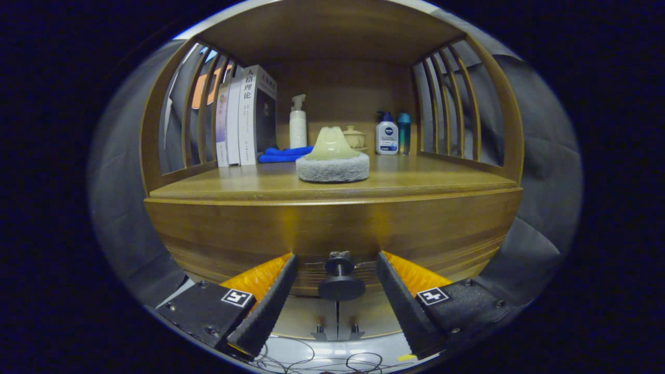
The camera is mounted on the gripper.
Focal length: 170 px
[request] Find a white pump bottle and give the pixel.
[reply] (297, 124)
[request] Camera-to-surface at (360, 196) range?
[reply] 0.124 m.
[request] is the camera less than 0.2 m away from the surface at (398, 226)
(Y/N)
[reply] Y.
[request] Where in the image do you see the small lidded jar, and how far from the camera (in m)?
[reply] (354, 137), 0.373 m
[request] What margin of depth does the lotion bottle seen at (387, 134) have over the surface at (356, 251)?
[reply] 0.275 m.
